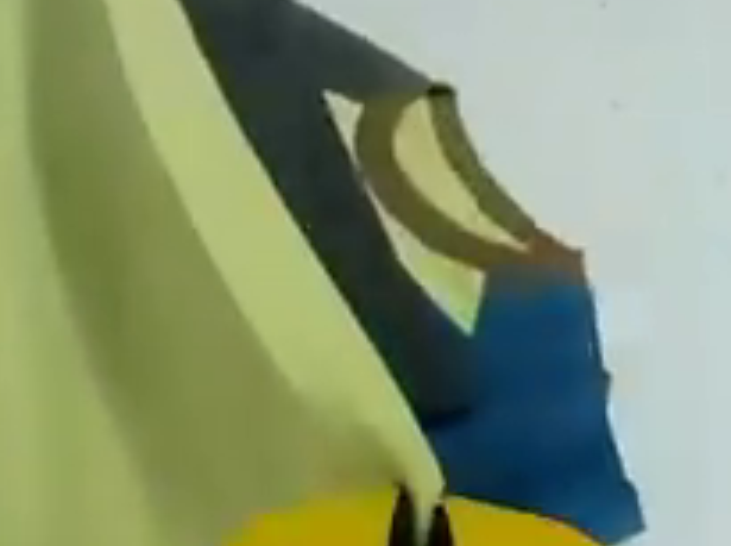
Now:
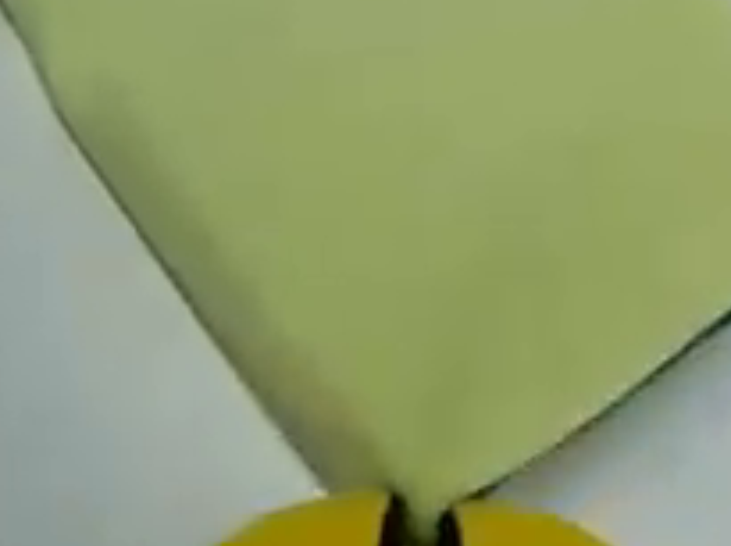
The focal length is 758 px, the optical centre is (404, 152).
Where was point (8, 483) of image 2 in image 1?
out of view
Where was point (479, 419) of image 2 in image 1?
out of view
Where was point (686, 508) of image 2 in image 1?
out of view
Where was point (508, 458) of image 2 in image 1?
out of view
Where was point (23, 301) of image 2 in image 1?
out of view
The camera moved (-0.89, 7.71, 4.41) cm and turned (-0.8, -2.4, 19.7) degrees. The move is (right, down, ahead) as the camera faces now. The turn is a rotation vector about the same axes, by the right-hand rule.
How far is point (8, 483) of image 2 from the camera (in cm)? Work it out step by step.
Match in image 1: out of view, so can't triangulate
Depth ≈ 13.7 cm
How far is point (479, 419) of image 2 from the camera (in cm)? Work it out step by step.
Match in image 1: out of view, so can't triangulate
Depth ≈ 13.4 cm
